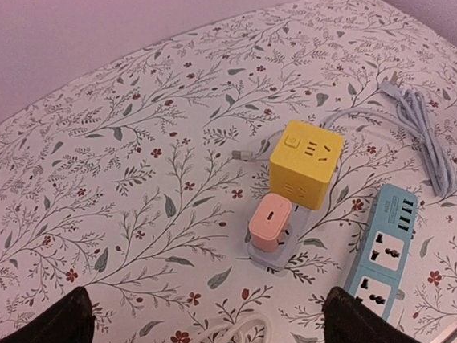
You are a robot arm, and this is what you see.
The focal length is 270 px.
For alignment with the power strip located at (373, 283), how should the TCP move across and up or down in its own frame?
6.1 inches right, 4.0 inches down
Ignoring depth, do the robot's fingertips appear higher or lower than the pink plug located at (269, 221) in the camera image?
Lower
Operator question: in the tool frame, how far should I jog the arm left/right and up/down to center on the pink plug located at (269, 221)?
2.1 inches right, 2.0 inches down
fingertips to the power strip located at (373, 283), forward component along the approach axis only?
About 3.3 inches
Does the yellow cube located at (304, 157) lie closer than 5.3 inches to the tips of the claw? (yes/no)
No
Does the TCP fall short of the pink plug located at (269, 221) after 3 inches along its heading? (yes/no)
Yes
